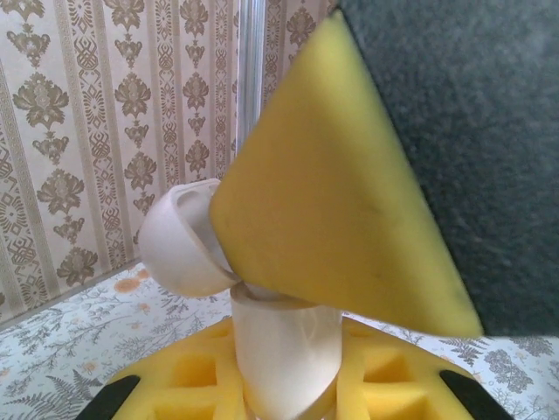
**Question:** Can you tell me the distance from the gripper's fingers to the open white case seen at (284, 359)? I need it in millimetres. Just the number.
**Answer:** 35

